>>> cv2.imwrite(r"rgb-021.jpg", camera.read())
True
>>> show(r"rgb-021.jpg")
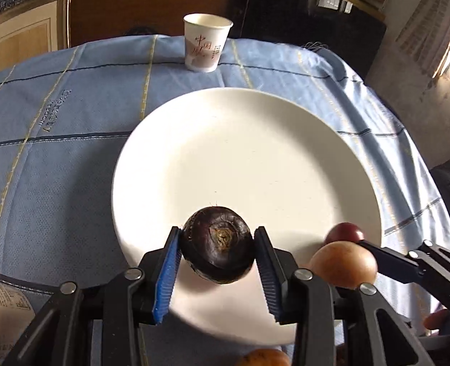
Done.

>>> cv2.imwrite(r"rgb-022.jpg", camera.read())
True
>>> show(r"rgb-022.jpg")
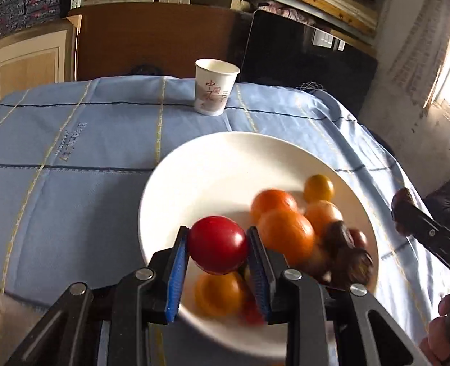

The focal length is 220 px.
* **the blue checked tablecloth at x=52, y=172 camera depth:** 20.9 cm
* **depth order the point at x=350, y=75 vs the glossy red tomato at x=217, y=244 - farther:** the point at x=350, y=75
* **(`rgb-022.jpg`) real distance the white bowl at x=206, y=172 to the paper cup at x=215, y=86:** 15.7 cm
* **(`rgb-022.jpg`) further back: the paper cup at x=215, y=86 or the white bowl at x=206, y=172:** the paper cup
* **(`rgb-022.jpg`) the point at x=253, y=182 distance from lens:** 26.8 cm
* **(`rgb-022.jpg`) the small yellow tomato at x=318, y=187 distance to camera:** 24.2 cm
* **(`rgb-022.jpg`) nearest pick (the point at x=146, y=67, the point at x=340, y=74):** the point at x=146, y=67
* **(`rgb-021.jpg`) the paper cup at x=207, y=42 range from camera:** 26.7 cm
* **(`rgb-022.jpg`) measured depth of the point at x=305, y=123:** 43.6 cm
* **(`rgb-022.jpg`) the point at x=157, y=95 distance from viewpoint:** 37.7 cm
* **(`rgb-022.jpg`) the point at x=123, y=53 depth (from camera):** 88.4 cm
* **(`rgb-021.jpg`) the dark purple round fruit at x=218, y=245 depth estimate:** 10.8 cm
